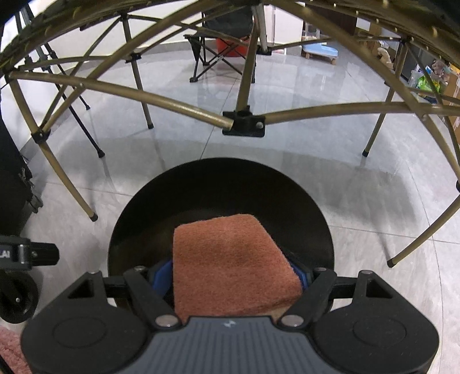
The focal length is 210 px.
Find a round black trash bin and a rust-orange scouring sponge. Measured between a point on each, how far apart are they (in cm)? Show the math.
Round black trash bin: at (218, 184), depth ~ 26.7 cm
Rust-orange scouring sponge: at (230, 259), depth ~ 11.4 cm
Difference in the image plane ~ 6.0 cm
Depth difference = 26.7 - 11.4 = 15.3 cm
Distance = sqrt(difference in the image plane**2 + depth difference**2) = sqrt(6.0**2 + 15.3**2) = 16.4 cm
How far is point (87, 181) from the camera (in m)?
0.591
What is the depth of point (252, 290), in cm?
9.4
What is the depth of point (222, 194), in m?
0.281
